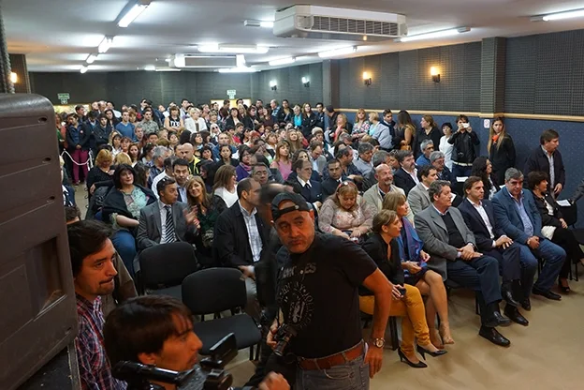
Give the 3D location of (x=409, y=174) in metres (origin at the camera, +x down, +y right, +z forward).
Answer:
(-0.23, 1.36, 5.64)

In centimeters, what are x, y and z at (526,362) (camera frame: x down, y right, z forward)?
(122, 171, 356)

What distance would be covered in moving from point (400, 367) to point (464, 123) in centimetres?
580

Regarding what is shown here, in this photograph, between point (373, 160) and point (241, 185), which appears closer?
point (241, 185)

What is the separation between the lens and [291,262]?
2.07 meters

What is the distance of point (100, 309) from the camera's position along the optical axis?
71.6 inches

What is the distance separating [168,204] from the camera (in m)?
4.36

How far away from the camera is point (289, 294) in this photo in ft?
6.66

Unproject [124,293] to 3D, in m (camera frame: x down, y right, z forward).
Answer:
(0.49, -0.84, 2.44)

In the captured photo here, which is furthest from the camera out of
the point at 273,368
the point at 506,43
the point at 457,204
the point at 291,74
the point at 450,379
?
the point at 291,74

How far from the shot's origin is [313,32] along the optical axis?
507 centimetres

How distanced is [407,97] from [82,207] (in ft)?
22.8

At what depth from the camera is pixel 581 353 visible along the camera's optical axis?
3.65m

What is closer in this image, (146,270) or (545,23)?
(146,270)

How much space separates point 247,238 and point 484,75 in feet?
20.6

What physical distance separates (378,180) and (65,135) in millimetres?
8174

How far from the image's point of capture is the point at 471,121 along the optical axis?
8.95 meters

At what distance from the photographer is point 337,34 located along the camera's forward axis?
5301 millimetres

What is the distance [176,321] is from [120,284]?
4.10 feet

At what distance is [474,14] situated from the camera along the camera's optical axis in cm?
574

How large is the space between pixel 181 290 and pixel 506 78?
697 centimetres

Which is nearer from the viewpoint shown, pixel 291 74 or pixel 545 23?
pixel 545 23

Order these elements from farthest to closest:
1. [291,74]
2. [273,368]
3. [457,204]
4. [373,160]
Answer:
[291,74]
[373,160]
[457,204]
[273,368]
